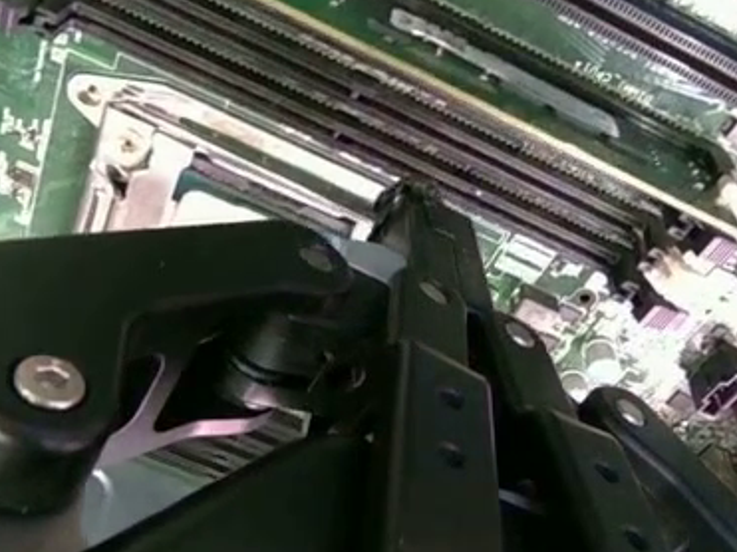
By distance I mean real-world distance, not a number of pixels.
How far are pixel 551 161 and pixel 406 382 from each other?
0.322 feet

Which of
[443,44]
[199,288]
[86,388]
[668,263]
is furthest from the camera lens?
[668,263]

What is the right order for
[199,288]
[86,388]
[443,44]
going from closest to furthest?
[86,388] → [199,288] → [443,44]

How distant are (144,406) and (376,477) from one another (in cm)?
3.4

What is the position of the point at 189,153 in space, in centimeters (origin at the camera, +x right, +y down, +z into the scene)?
(-4.0, -2.7, 17.6)

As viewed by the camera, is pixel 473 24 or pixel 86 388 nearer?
pixel 86 388

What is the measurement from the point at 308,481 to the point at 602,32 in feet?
0.349

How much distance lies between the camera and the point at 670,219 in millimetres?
168

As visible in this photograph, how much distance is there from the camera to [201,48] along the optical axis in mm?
169

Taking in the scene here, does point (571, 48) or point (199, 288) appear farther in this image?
point (571, 48)

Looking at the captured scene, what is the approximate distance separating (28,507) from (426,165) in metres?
0.120

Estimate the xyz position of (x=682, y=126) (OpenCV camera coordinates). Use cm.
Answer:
(6.7, -3.2, 16.8)

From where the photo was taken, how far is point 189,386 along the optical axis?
111 mm

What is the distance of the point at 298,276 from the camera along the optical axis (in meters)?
0.109

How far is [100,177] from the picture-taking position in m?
0.185

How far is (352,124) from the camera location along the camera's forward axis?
17.2 cm

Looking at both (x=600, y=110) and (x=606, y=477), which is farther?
(x=600, y=110)

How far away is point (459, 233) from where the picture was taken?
158 mm

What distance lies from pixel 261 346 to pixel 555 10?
0.093 m

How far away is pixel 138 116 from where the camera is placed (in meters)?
0.177

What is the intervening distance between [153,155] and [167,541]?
0.408ft

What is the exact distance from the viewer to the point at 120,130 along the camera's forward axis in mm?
176

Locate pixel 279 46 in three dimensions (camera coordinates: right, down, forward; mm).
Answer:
(-18, -47, 162)
